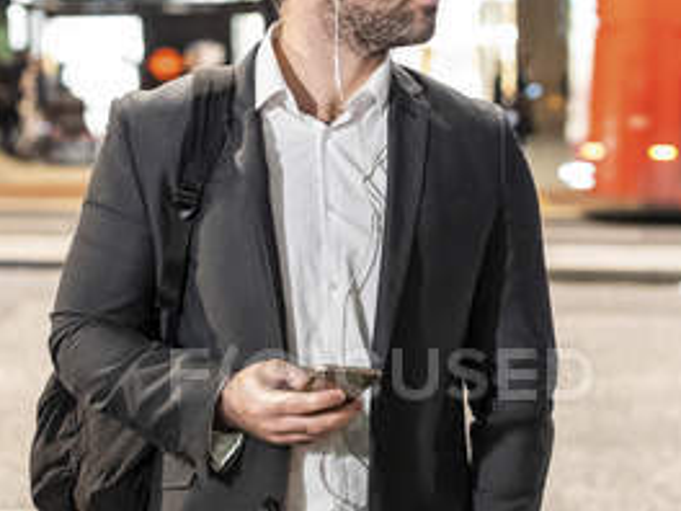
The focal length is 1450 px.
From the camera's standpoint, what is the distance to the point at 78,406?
1.98m

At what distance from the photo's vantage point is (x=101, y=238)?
186cm

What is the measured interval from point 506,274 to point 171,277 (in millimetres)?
448

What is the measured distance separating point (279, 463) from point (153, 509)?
210mm

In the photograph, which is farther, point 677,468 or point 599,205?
point 599,205

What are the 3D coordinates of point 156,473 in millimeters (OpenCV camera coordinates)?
(-238, 282, 1890)

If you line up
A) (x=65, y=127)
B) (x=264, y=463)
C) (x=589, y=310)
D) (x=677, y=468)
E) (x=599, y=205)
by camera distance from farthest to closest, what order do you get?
(x=65, y=127) → (x=599, y=205) → (x=589, y=310) → (x=677, y=468) → (x=264, y=463)

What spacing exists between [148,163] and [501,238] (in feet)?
1.58

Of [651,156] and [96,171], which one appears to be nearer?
[96,171]

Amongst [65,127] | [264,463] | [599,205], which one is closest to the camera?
[264,463]

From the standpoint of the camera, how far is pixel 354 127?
187 cm

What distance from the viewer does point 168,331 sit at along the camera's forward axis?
1.91 m

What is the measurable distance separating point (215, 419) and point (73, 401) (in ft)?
1.09

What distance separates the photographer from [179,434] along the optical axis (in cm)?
177

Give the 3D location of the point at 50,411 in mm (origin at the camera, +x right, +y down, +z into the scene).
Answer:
(-394, 212, 1988)

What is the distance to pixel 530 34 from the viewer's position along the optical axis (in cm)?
2918

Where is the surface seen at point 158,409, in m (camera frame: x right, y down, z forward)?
(-0.22, 0.19, 1.77)

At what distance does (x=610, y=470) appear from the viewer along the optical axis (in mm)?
5998

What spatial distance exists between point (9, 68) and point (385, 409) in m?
24.0

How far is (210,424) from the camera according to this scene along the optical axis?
1737mm

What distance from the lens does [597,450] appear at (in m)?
6.32

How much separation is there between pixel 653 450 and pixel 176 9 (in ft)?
51.5

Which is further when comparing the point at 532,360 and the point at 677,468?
the point at 677,468
